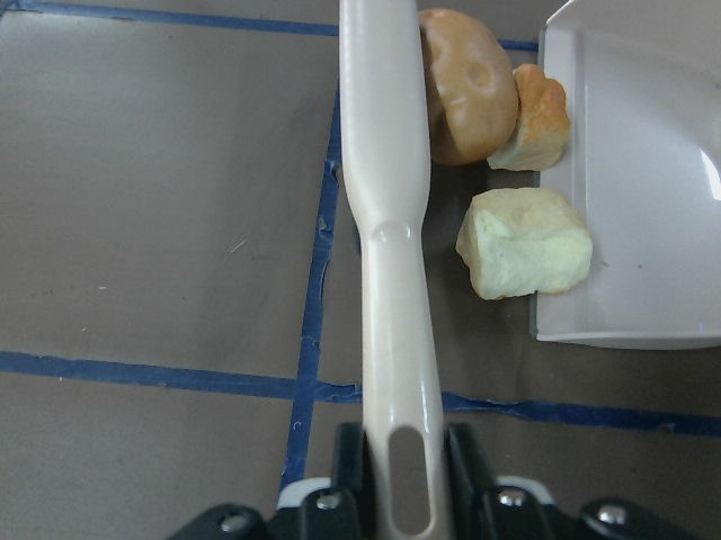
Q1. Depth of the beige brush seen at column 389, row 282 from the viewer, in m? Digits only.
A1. 0.171

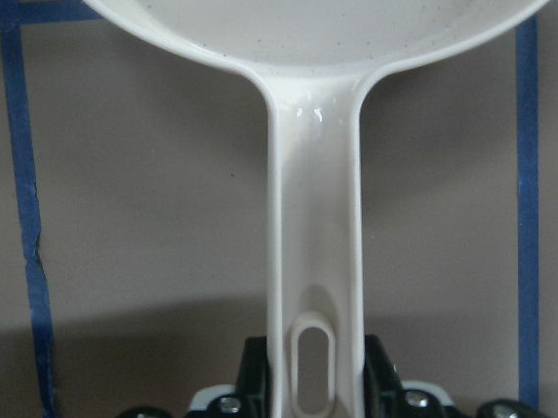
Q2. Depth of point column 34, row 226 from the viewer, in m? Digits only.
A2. 0.218

